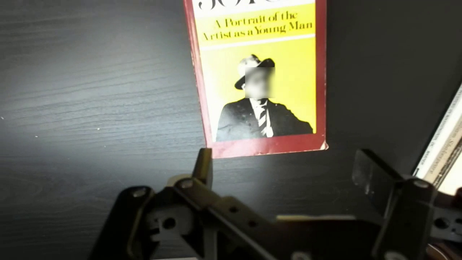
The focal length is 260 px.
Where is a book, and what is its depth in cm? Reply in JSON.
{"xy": [281, 36], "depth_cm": 20.6}
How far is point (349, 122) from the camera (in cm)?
24.0
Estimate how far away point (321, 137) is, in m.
0.235
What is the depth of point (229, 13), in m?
0.201
